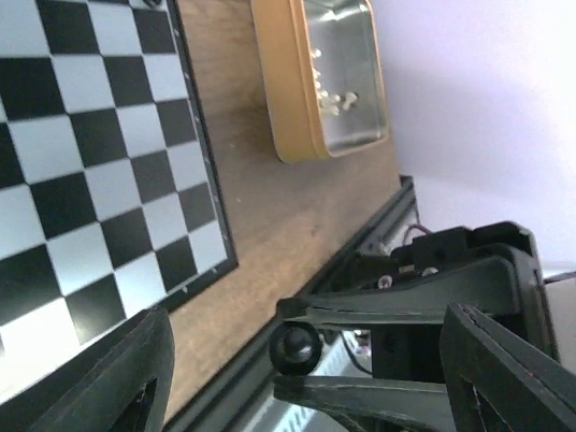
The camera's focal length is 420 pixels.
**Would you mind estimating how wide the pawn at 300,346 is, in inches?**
0.6in

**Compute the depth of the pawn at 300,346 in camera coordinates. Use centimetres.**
11.7cm

